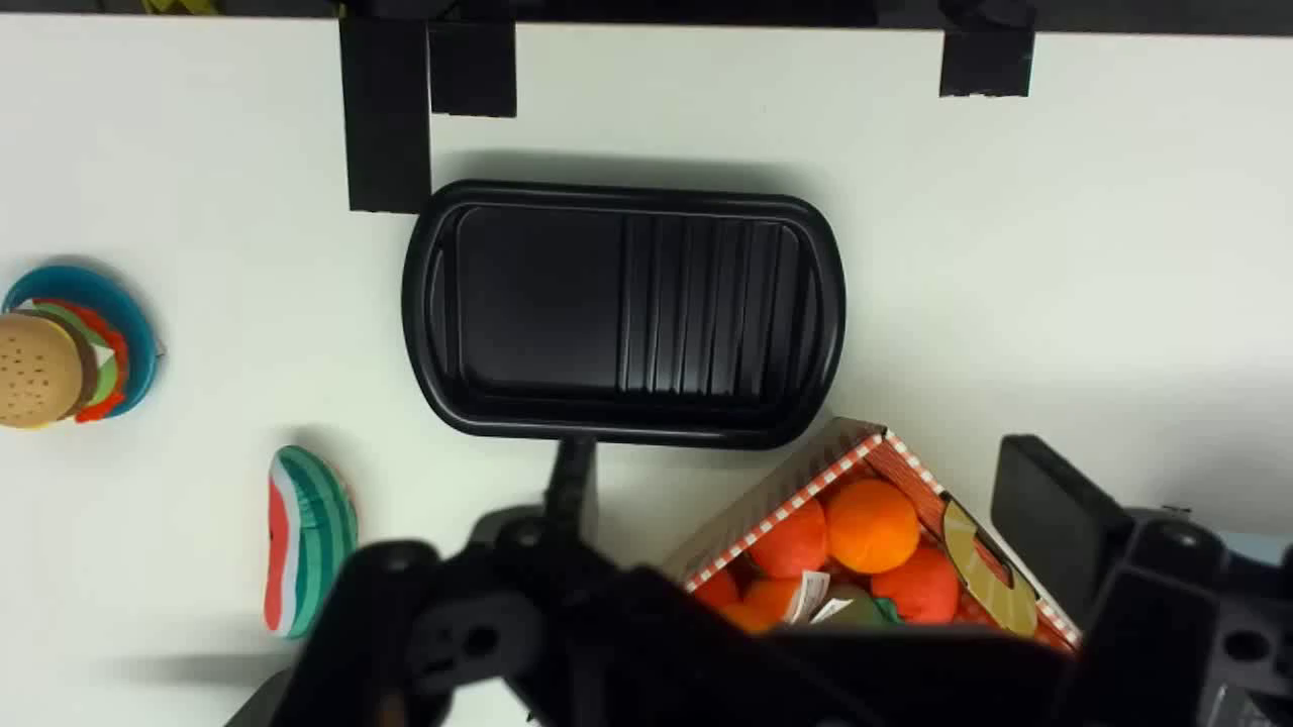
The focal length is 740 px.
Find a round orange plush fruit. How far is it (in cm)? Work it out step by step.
Position in the image: (873, 528)
Endpoints: (866, 480), (879, 573)
Size in the image = √((879 − 866)² + (573 − 480)²) = 94 px
Real size ≈ 5.5 cm
Distance = focal length × real size ÷ size in the image = 740 × 5.5 ÷ 94 = 43.3 cm
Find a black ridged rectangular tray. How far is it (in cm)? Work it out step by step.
Position in the image: (626, 311)
Endpoints: (403, 303), (843, 326)
Size in the image = √((843 − 403)² + (326 − 303)²) = 441 px
Real size ≈ 25.8 cm
Distance = focal length × real size ÷ size in the image = 740 × 25.8 ÷ 441 = 43.3 cm
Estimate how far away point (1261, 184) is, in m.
0.429
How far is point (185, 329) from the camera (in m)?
0.467
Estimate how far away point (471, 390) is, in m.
0.464
